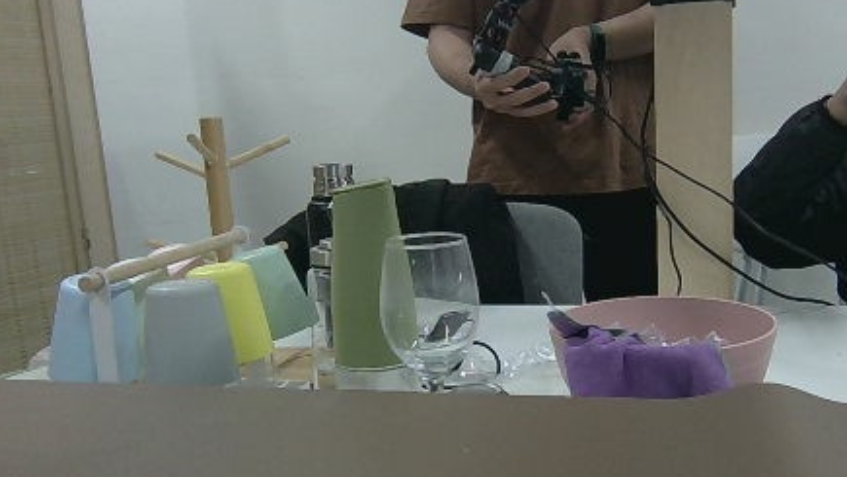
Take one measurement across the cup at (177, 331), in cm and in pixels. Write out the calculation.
Real size ~ 6.5 cm
Opposite edges: (143, 331), (228, 331)
Size in the image = 228 - 143 = 85 px
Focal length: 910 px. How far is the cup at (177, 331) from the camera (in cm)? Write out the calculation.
Distance from the camera = focal length * real size / size in the image = 910 * 6.5 / 85 = 69.6 cm
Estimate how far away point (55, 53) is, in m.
1.807
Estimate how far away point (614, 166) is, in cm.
158.3
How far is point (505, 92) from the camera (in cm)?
145.7
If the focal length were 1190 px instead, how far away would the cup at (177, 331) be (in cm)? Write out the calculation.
Distance from the camera = focal length * real size / size in the image = 1190 * 6.5 / 85 = 91.0 cm
